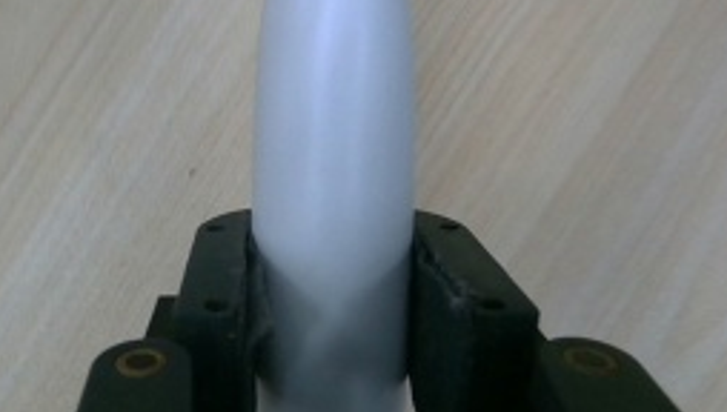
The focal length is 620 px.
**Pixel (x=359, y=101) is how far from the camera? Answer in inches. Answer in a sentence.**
From where the picture was taken, pixel (x=359, y=101) is about 3.5 in away.

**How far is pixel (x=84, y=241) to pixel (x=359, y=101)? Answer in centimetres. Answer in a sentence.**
The distance of pixel (x=84, y=241) from pixel (x=359, y=101) is about 8.9 cm.

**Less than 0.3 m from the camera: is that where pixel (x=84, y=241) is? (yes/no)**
Yes

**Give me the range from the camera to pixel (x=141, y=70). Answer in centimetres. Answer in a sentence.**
The estimated depth of pixel (x=141, y=70) from the camera is 14.4 cm.

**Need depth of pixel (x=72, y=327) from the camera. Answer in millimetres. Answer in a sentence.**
From where the picture was taken, pixel (x=72, y=327) is about 142 mm away.

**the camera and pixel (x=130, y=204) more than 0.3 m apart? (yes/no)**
No

